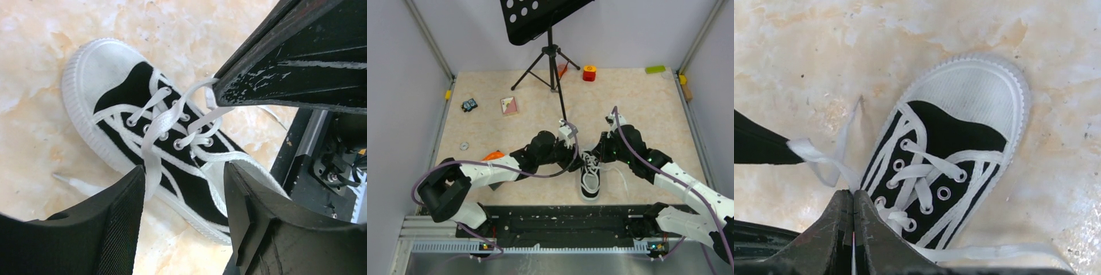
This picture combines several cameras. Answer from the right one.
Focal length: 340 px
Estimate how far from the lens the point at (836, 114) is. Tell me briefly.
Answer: Roughly 30.1 centimeters from the viewpoint.
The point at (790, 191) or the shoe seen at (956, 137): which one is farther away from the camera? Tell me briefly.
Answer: I'd go with the point at (790, 191).
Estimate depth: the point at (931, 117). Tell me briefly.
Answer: Roughly 23.7 centimeters from the viewpoint.
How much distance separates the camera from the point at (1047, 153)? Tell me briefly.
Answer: Depth: 25.9 centimeters.
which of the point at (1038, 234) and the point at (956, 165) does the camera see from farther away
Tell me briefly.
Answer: The point at (1038, 234) is deeper.
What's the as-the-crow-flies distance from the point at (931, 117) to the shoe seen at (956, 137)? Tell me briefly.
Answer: Around 2.2 centimeters, point to point.
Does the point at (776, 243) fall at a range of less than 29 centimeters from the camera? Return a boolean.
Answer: True
